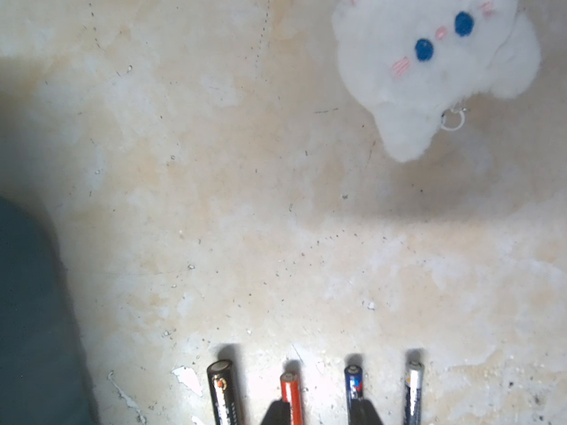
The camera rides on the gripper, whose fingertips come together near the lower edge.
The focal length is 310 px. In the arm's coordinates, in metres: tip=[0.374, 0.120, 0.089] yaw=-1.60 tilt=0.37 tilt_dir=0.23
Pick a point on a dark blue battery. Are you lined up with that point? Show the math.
Dark blue battery: pixel (354, 385)
Going straight down, the gripper lands at: (328, 326)
Gap right in the picture ≈ 0.014 m
Gap up in the picture ≈ -0.026 m
Picture right, in the arm's axes = (cos(yaw), sin(yaw)) = (cos(-1.60), sin(-1.60)) = (-0.029, -1.000)
Picture up, in the arm's axes = (-sin(yaw), cos(yaw)) = (1.000, -0.029)
Move = gap right × picture right + gap up × picture up = 0.014 × (-0.029, -1.000) + (-0.026) × (1.000, -0.029) = (-0.026, -0.013) m
New position = tip + move = (0.374, 0.120) + (-0.026, -0.013) = (0.348, 0.107) m
Length of the move = √((-0.026)² + (-0.013)²) = 0.029 m
Lined up (within 0.02 m)? 0.029 ≥ 0.02, so no
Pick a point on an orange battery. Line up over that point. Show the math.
Orange battery: pixel (293, 387)
Going straight down, the gripper lands at: (328, 326)
Gap right in the picture ≈ -0.019 m
Gap up in the picture ≈ -0.029 m
Picture right, in the arm's axes = (cos(yaw), sin(yaw)) = (cos(-1.60), sin(-1.60)) = (-0.029, -1.000)
Picture up, in the arm's axes = (-sin(yaw), cos(yaw)) = (1.000, -0.029)
Move = gap right × picture right + gap up × picture up = -0.019 × (-0.029, -1.000) + (-0.029) × (1.000, -0.029) = (-0.028, 0.020) m
New position = tip + move = (0.374, 0.120) + (-0.028, 0.020) = (0.346, 0.140) m
Length of the move = √((-0.028)² + 0.020²) = 0.034 m
Lined up before moving (within 0.02 m)? 0.034 ≥ 0.02, so no
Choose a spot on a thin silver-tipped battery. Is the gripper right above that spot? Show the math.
Thin silver-tipped battery: pixel (412, 402)
Going straight down, the gripper lands at: (328, 326)
Gap right in the picture ≈ 0.044 m
Gap up in the picture ≈ -0.034 m
Picture right, in the arm's axes = (cos(yaw), sin(yaw)) = (cos(-1.60), sin(-1.60)) = (-0.029, -1.000)
Picture up, in the arm's axes = (-sin(yaw), cos(yaw)) = (1.000, -0.029)
Move = gap right × picture right + gap up × picture up = 0.044 × (-0.029, -1.000) + (-0.034) × (1.000, -0.029) = (-0.035, -0.043) m
New position = tip + move = (0.374, 0.120) + (-0.035, -0.043) = (0.339, 0.077) m
Length of the move = √((-0.035)² + (-0.043)²) = 0.055 m
Lined up (within 0.02 m)? 0.055 ≥ 0.02, so no
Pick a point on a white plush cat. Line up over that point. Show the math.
White plush cat: pixel (436, 48)
Going straight down, the gripper lands at: (328, 326)
Gap right in the picture ≈ 0.039 m
Gap up in the picture ≈ 0.114 m
Picture right, in the arm's axes = (cos(yaw), sin(yaw)) = (cos(-1.60), sin(-1.60)) = (-0.029, -1.000)
Picture up, in the arm's axes = (-sin(yaw), cos(yaw)) = (1.000, -0.029)
Move = gap right × picture right + gap up × picture up = 0.039 × (-0.029, -1.000) + 0.114 × (1.000, -0.029) = (0.113, -0.042) m
New position = tip + move = (0.374, 0.120) + (0.113, -0.042) = (0.487, 0.078) m
Length of the move = √(0.113² + (-0.042)²) = 0.121 m
Lined up before moving (within 0.02 m)? 0.121 ≥ 0.02, so no
